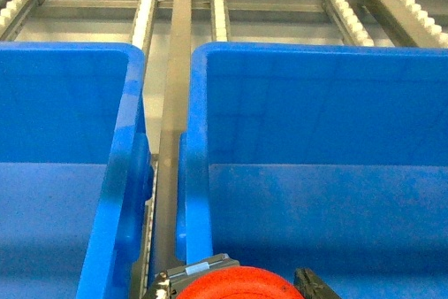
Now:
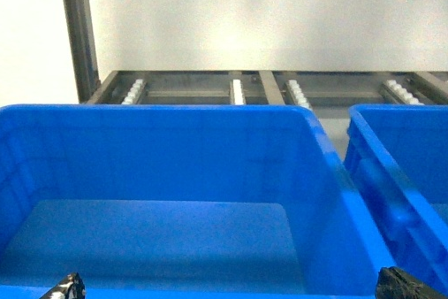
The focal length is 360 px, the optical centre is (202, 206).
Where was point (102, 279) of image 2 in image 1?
out of view
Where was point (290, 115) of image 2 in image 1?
[116, 58]
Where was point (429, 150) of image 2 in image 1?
[307, 104]
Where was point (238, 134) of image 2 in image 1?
[56, 82]
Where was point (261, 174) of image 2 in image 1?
[104, 131]
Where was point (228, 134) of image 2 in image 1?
[43, 83]
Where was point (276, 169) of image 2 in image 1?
hidden
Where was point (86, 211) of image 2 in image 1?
out of view
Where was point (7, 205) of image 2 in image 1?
out of view
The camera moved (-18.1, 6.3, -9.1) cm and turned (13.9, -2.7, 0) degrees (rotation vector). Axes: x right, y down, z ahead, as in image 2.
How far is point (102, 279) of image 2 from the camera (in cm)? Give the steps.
Same point in image 1: out of view, so can't triangulate
Estimated depth ≈ 45.1 cm
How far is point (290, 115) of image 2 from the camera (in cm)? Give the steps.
Same point in image 1: (116, 58)
Lens distortion: small
Corrected for the turn = (116, 58) rotated by (-13.9, 2.7, 0) degrees = (139, 153)
Parallax in x = 139 - 290 = -151 px
Pixels from centre = 139 - 202 = -63 px
Depth = (focal length · move right - pixels from centre · move ahead) / parallax = (360 · (-18.1) - (-63) · (-9.1)) / (-151) = (-6516 - 573.3) / (-151) = -7089.3 / (-151) = 46.9 cm
